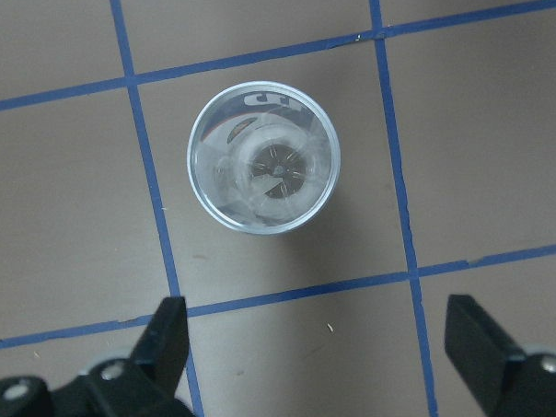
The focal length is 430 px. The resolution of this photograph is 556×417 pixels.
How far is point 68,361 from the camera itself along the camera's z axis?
0.447 meters

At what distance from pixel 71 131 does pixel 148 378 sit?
37.7 centimetres

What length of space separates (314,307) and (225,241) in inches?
4.41

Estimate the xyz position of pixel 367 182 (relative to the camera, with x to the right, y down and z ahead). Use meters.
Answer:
(0.088, -0.025, 0.423)

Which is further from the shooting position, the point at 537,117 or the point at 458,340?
the point at 537,117

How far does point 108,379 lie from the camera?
0.322ft

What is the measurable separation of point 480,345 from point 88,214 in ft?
1.308

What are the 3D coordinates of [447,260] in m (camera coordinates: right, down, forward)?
(0.170, 0.051, 0.428)

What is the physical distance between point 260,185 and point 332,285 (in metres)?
0.124

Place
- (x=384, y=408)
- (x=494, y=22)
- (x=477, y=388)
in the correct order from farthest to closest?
1. (x=384, y=408)
2. (x=494, y=22)
3. (x=477, y=388)

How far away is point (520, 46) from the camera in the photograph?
406 millimetres

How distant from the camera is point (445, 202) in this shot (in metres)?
0.423

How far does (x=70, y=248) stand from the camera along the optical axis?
435mm

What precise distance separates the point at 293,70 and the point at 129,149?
178 millimetres

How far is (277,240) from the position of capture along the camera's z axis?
0.430 meters

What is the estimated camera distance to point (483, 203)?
16.62 inches

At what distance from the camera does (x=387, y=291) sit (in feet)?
1.419

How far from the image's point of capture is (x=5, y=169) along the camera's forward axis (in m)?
0.429

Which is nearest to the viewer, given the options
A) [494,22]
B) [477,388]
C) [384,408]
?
[477,388]

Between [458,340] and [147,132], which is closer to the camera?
[458,340]

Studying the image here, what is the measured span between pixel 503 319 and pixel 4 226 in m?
0.511

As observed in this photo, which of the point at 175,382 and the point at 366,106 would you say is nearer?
the point at 175,382

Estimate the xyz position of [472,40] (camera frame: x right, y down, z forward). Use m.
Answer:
(0.187, -0.162, 0.407)
